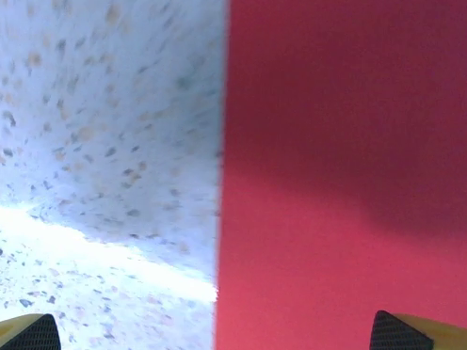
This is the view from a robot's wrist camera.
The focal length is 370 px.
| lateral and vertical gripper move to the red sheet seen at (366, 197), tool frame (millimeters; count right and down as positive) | 47, -21 |
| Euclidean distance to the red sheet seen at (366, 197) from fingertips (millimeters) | 62 |
